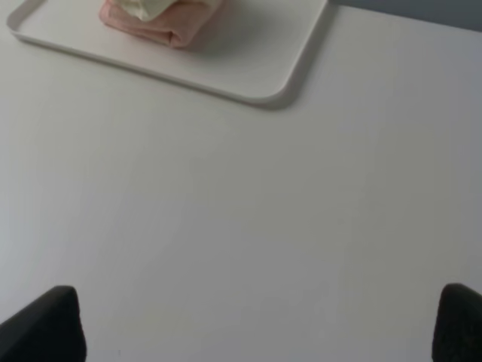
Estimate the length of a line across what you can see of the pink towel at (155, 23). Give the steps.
Real size: about 13.0 cm
Edge pixels: (105, 23), (204, 23)
Size in the image = 204 - 105 = 99 px
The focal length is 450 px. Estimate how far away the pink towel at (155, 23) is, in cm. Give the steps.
Depth = focal length * real size / size in the image = 450 * 13.0 / 99 = 59.1 cm
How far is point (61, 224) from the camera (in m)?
0.426
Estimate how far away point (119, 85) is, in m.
0.530
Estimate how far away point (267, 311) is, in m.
0.374
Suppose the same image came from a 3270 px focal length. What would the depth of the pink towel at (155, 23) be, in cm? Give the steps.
Depth = focal length * real size / size in the image = 3270 * 13.0 / 99 = 429.4 cm
